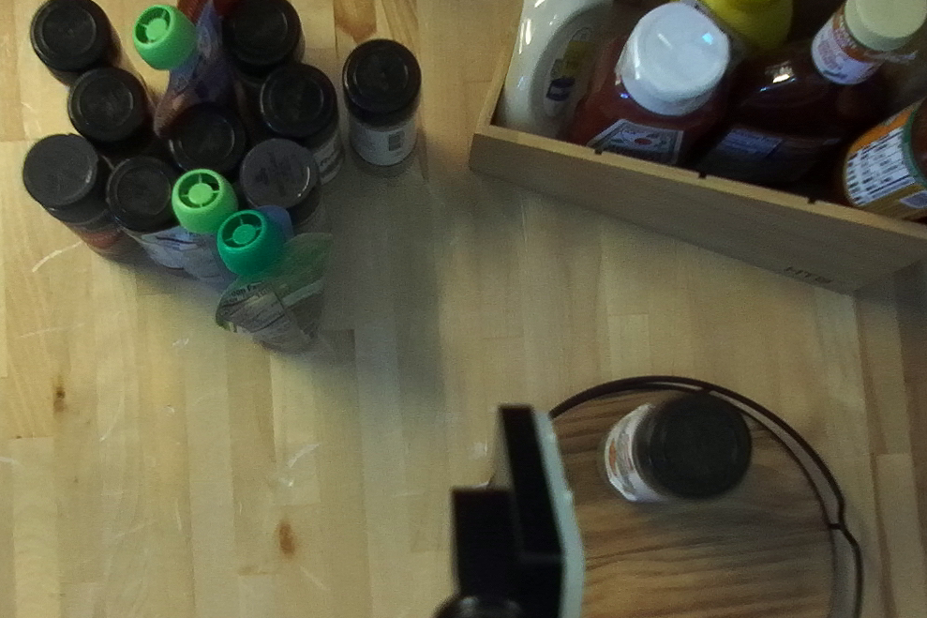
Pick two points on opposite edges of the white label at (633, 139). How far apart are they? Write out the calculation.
True size ≈ 4.8 cm
Endpoints: (599, 133), (679, 148)
Size in pixels = sqrt((679 - 599)^2 + (148 - 133)^2) = 81 px
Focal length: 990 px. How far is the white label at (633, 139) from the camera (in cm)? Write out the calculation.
Distance = focal length * true size / size in pixels = 990 * 4.8 / 81 = 58.7 cm
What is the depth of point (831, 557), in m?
0.63
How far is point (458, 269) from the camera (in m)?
0.66
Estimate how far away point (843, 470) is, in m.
0.65
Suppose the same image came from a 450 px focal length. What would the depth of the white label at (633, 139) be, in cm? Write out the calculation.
Distance = focal length * true size / size in pixels = 450 * 4.8 / 81 = 26.7 cm
